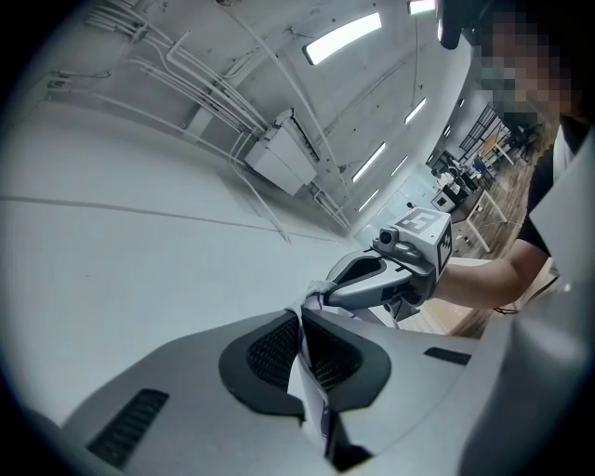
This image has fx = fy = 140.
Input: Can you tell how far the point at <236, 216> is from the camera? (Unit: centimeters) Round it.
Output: The estimated depth of the point at <236, 216> from the camera is 81 centimeters.
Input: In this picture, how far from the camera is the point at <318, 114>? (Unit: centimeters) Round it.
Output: The range from the camera to the point at <318, 114> is 182 centimeters.
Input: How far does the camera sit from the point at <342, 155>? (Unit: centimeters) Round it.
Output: The point at <342, 155> lies at roughly 286 centimeters from the camera.
